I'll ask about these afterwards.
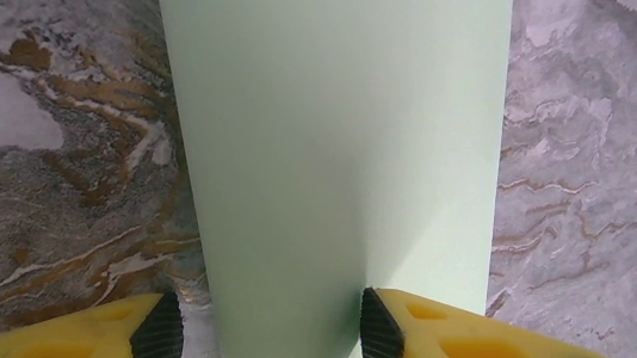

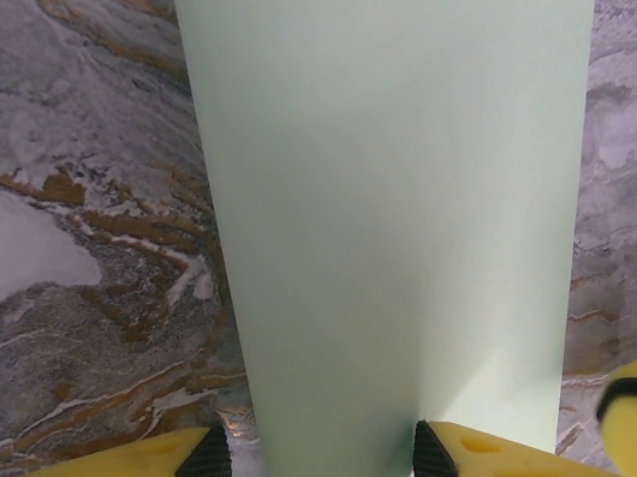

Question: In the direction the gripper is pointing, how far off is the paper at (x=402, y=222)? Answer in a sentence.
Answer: It's 1.6 cm.

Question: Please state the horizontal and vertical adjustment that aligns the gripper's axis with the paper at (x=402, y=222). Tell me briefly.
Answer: Just 1.6 cm to the right and 4.1 cm up.

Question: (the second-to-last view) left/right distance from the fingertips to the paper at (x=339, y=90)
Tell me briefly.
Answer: Should be 1.4 cm to the right.

